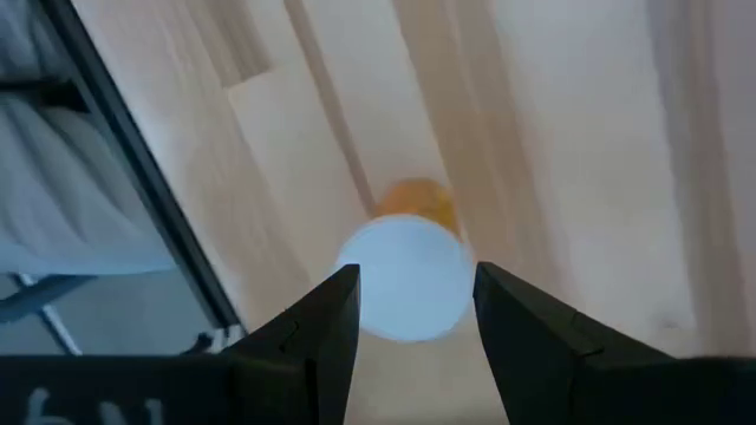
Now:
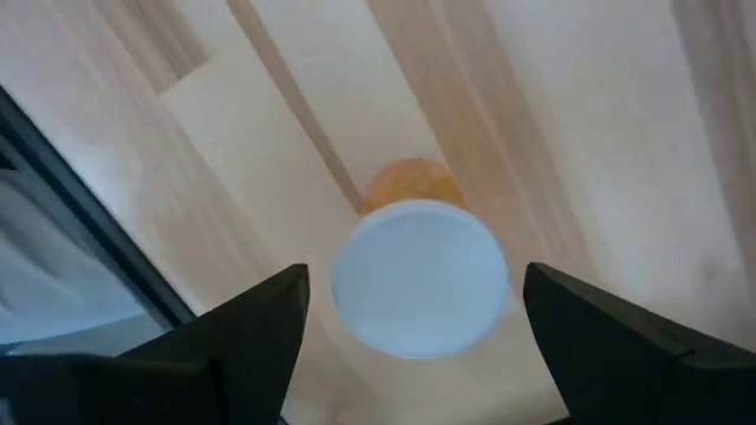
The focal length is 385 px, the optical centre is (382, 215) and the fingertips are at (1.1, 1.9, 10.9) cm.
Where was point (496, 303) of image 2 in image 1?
[459, 311]
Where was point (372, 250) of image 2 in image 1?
[370, 249]
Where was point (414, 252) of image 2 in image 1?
[402, 255]
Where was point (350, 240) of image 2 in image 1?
[355, 238]
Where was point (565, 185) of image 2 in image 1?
[547, 222]
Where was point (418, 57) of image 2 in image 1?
[440, 94]
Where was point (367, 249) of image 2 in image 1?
[366, 247]
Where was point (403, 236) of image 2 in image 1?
[395, 242]
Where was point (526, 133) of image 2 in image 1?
[520, 171]
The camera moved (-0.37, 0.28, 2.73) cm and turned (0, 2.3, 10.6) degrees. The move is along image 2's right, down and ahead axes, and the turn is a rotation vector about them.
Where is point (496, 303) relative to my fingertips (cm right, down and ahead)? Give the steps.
Match in image 1: (459, 311)
Lens distortion: small
With the camera's turn undone = (459, 311) rotated by (0, -2.3, -10.6) degrees = (459, 296)
Shift in x = 459 − 496 = -37 px
Pixels from centre = 459 − 382 = 77 px
Depth = (focal length × move right − pixels from centre × move ahead) / shift = (385 × (-0.37) − 77 × 2.73) / (-37) = (-142.45 − 210.21) / (-37) = -352.66 / (-37) = 9.5 cm
Right of the camera = (x − centre x) × depth / focal length = (496 − 382) × 9.5 / 385 = 2.8 cm
Down from the camera = (y − centre y) × depth / focal length = (303 − 215) × 9.5 / 385 = 2.2 cm
From the fingertips = (right, down, depth) − fingertips = (2.8, 2.2, 9.5) − (1.1, 1.9, 10.9) = (1.7, 0.3, -1.4) cm
Between the fingers? yes
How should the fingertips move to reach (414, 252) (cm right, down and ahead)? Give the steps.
Match in image 1: (402, 255)
Lens distortion: small
With the camera's turn undone = (402, 255) rotated by (0, -2.3, -10.6) degrees = (394, 252)
Shift in x = 394 − 414 = -20 px
Pixels from centre = 394 − 382 = 12 px
Depth = (focal length × move right − pixels from centre × move ahead) / shift = (385 × (-0.37) − 12 × 2.73) / (-20) = (-142.45 − 32.76) / (-20) = -175.21 / (-20) = 8.8 cm
Right of the camera = (x − centre x) × depth / focal length = (414 − 382) × 8.8 / 385 = 0.7 cm
Down from the camera = (y − centre y) × depth / focal length = (252 − 215) × 8.8 / 385 = 0.8 cm
From the fingertips = (right, down, depth) − fingertips = (0.7, 0.8, 8.8) − (1.1, 1.9, 10.9) = (-0.4, -1.1, -2.1) cm
Between the fingers? maybe
